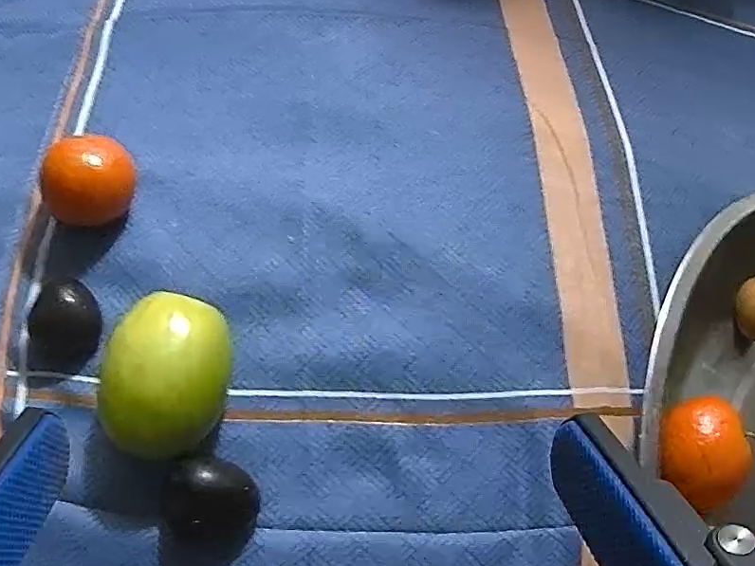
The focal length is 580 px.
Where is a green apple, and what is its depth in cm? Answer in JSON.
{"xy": [165, 363], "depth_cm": 15.6}
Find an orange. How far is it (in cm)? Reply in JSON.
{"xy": [703, 445], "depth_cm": 14.3}
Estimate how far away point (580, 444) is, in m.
0.096
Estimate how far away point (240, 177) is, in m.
0.221
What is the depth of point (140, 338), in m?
0.159
